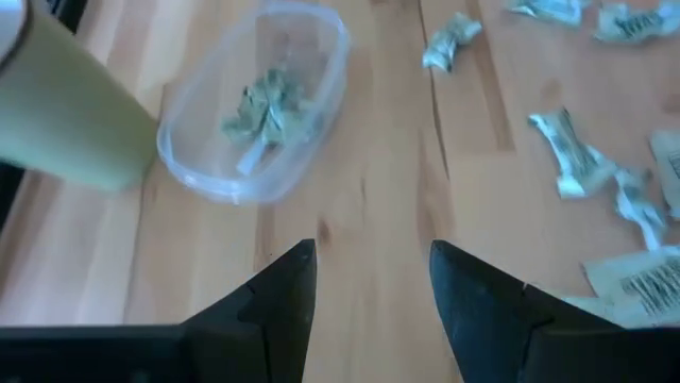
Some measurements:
Cam view up-or-down from the gripper axis for the pale cream cup located at (64, 117) = Up.
required lateral move for the pale cream cup located at (64, 117) = Left.
TCP to the pale cream cup located at (64, 117) along tool axis = 4.4 in.
